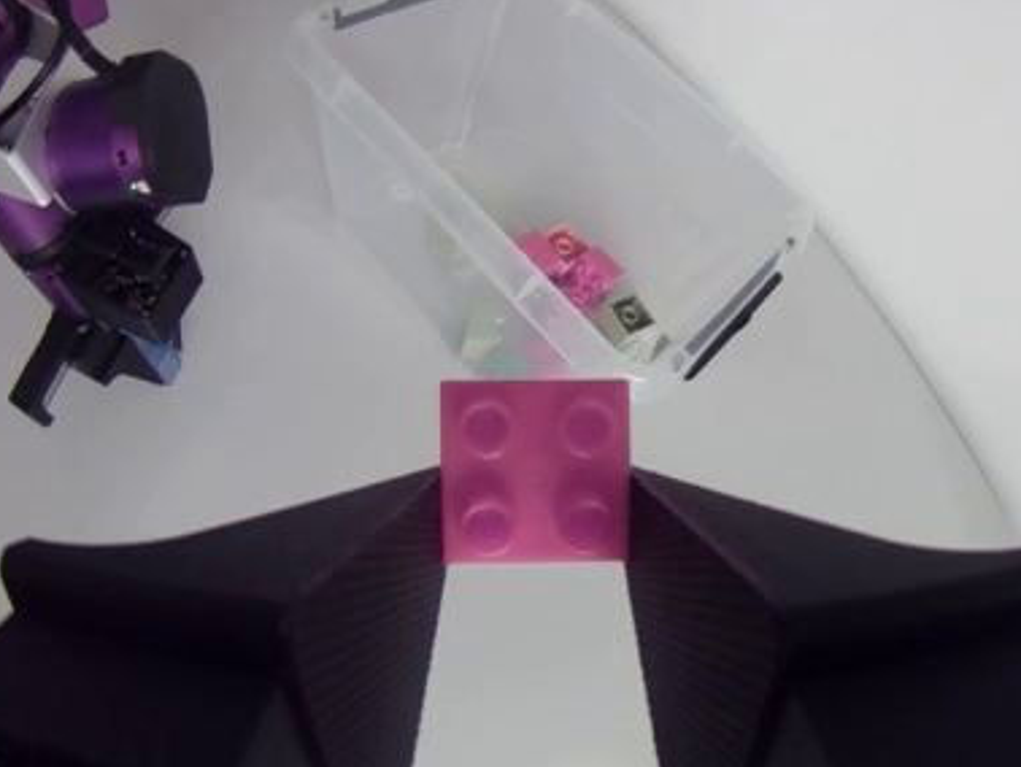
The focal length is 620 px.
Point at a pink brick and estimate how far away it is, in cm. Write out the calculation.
Location: (536, 471)
Endpoints: (441, 473), (627, 473)
Apparent size = 627 − 441 = 186 px
Real size ≈ 3.0 cm
Depth = focal length × real size ÷ apparent size = 620 × 3.0 ÷ 186 = 10.0 cm
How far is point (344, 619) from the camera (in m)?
0.05
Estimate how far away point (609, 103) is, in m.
0.40
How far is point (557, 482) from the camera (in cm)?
9.8
